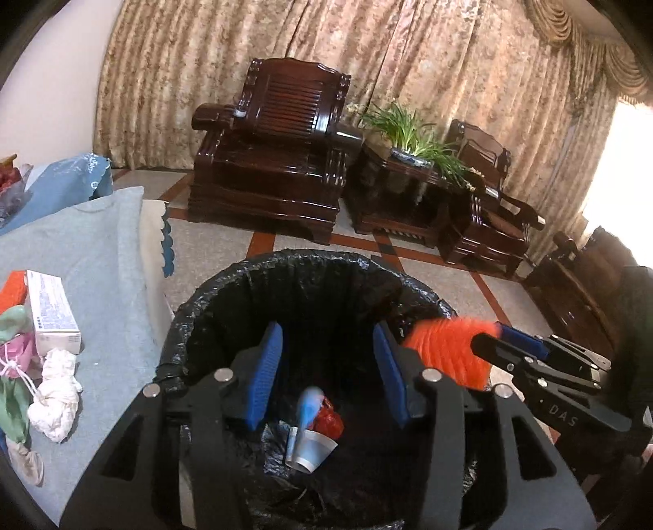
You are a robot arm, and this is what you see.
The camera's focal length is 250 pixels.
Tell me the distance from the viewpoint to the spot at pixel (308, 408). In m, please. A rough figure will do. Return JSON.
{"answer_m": 0.37}
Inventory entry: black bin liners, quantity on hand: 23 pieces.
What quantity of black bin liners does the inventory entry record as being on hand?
23 pieces
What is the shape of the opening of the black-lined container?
The opening is round.
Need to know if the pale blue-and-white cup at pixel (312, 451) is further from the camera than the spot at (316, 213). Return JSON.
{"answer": false}
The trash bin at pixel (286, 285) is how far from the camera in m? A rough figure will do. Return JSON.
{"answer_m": 0.31}
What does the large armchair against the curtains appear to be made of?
The armchair appears to be made of dark, polished wood.
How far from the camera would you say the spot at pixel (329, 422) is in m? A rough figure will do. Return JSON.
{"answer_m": 0.37}
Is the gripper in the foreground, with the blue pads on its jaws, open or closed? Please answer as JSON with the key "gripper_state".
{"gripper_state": "open"}
